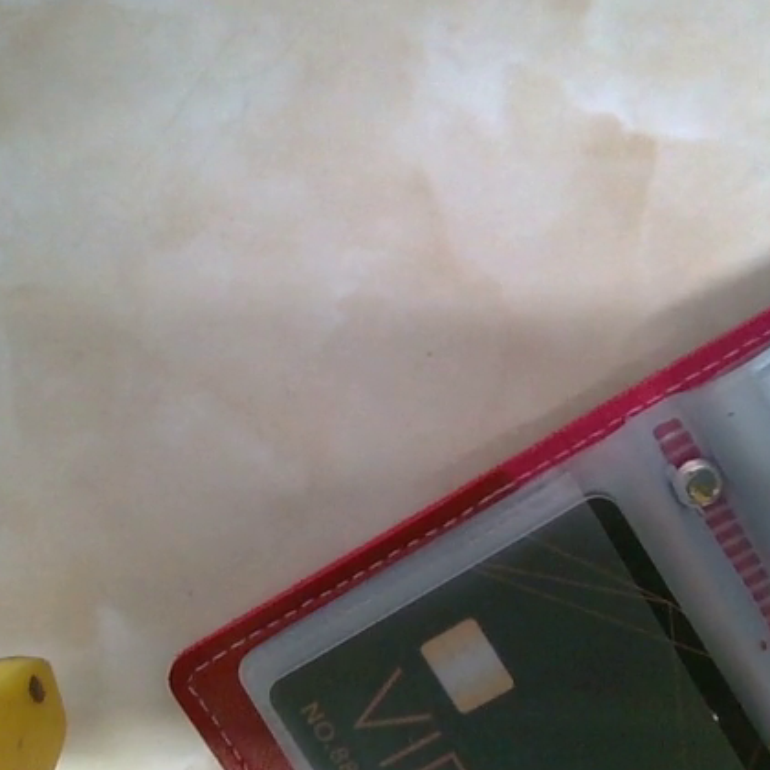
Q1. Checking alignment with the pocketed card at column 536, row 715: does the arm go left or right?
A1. right

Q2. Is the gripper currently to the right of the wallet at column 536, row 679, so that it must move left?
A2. no

